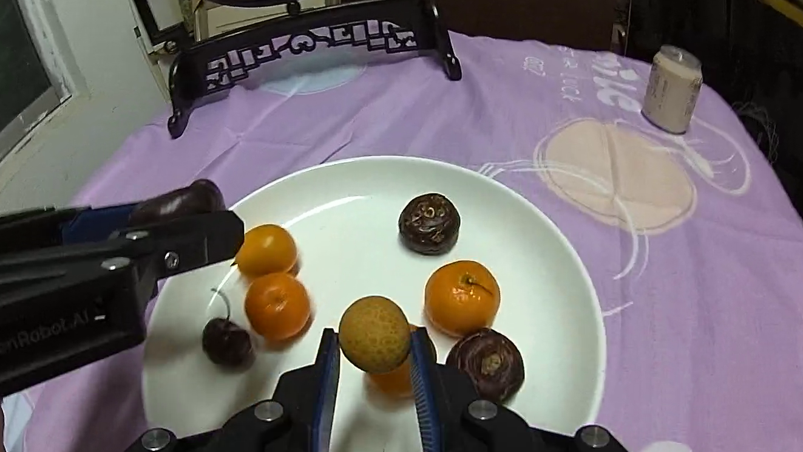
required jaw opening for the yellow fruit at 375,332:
22 millimeters.
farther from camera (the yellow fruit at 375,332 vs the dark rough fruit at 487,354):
The dark rough fruit.
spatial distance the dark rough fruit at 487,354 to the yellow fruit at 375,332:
85 millimeters.
